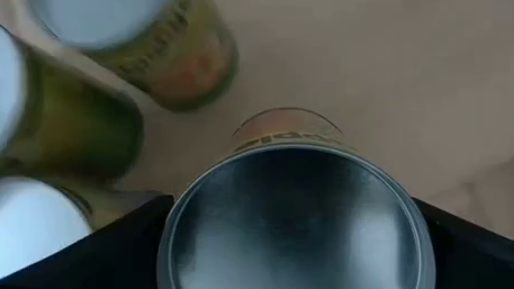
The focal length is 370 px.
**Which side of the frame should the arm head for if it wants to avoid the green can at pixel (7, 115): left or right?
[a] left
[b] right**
[b]

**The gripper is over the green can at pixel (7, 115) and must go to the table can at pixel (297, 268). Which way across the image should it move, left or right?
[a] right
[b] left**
[a]

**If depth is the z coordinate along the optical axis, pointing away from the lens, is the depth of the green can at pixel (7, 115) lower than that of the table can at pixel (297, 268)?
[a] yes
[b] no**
[b]

